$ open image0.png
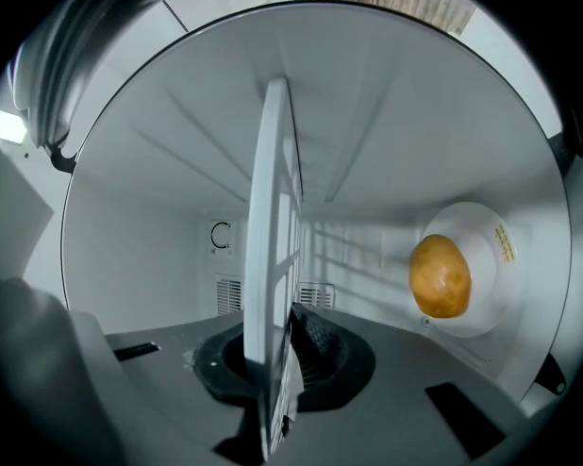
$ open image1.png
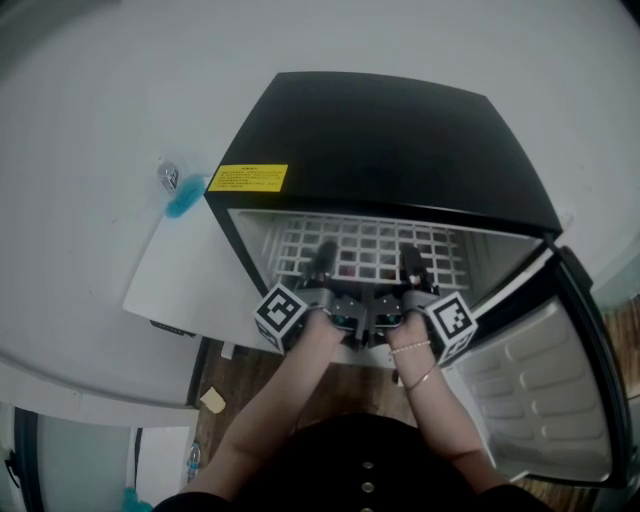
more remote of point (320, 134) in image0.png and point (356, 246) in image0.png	point (356, 246) in image0.png
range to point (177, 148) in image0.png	9.3cm
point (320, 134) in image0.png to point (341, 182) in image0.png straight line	6.1cm
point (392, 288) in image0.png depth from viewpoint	19.1cm
